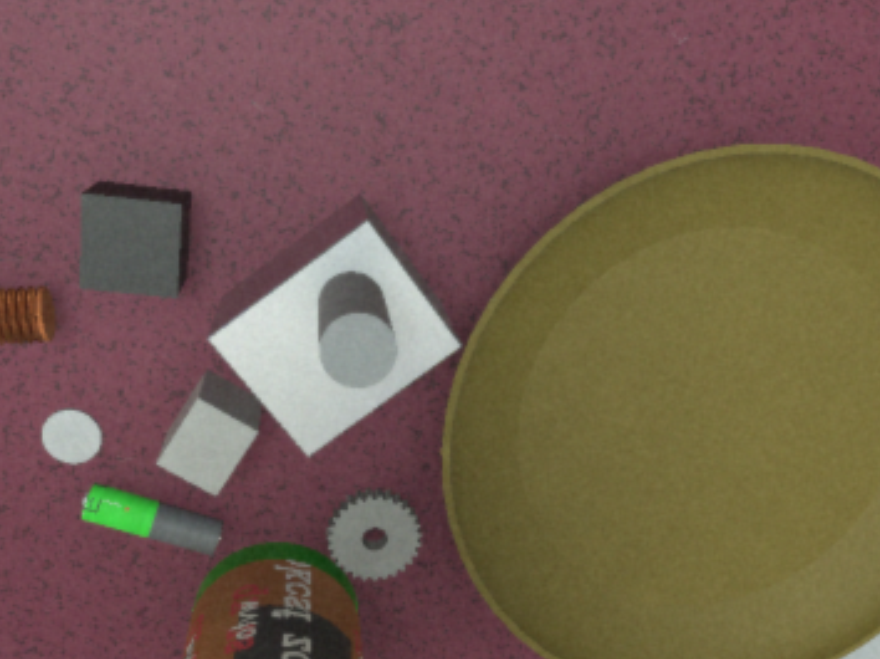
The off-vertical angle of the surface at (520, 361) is 65°.
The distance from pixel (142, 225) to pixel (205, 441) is 8 centimeters.
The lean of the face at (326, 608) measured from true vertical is 0°.
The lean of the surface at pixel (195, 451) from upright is 90°.
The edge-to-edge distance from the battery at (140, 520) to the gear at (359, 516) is 4 centimeters.
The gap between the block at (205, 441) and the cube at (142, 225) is 3 centimeters.
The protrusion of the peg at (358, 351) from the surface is 5 centimeters.
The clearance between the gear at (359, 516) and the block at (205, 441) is 5 centimeters.
